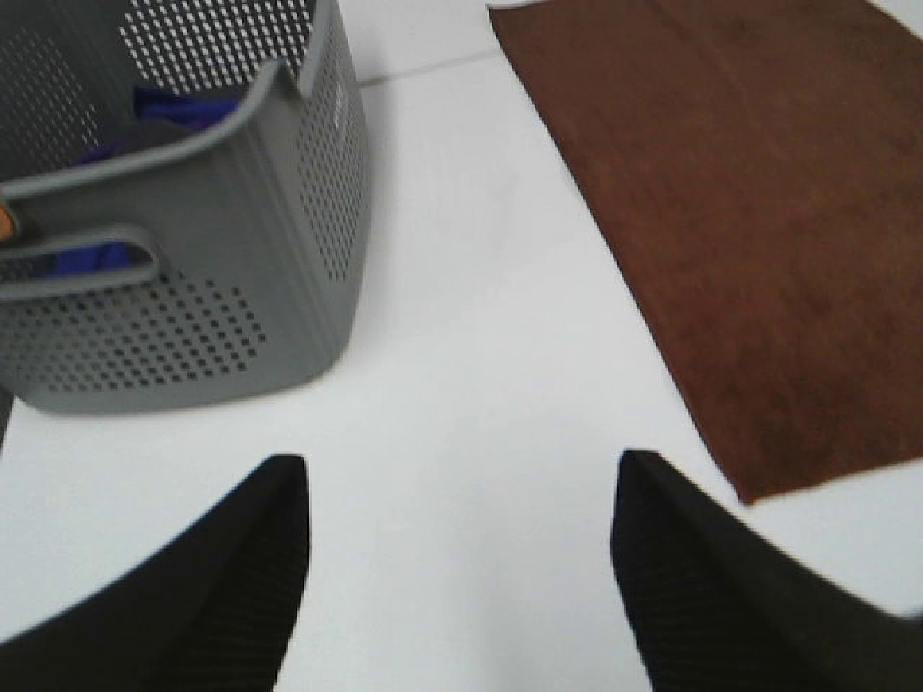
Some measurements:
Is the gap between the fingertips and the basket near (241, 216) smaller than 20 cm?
no

